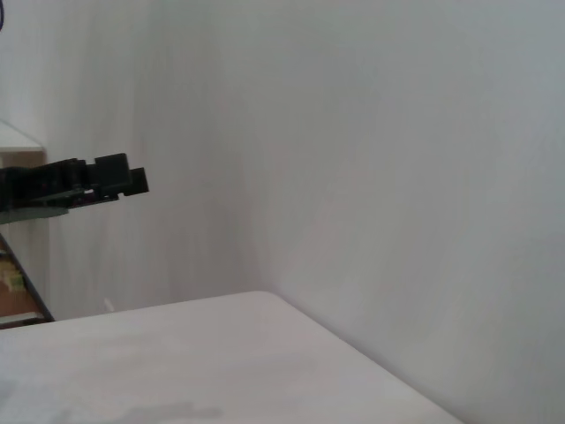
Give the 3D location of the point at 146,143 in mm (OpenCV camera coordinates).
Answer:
(-279, -138, 1058)

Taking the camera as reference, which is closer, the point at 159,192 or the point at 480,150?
the point at 480,150

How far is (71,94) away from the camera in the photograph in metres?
1.37

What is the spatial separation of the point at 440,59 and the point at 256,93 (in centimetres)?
31.0

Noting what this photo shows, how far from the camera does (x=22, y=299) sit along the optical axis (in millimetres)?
1898

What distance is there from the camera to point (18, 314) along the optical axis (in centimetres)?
179.7

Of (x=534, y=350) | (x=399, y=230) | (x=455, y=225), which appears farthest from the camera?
(x=399, y=230)

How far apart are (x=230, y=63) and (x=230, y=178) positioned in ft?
0.57

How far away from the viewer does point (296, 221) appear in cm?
71.9

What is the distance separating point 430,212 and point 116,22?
861 mm

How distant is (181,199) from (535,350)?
659mm

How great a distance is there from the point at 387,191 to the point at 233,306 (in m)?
0.27

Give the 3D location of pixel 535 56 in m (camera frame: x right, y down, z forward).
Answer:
(0.207, -0.132, 0.453)

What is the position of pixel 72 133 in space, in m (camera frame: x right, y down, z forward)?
(-0.557, -0.206, 1.393)

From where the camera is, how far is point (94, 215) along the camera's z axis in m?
1.31

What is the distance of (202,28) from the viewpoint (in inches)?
34.09

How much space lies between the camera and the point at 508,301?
486 millimetres

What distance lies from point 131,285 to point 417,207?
787 mm

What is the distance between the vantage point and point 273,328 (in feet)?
2.19

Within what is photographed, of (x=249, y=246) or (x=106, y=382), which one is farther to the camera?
(x=249, y=246)

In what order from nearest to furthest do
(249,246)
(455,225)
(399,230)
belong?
(455,225), (399,230), (249,246)

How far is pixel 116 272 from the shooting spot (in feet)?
4.05
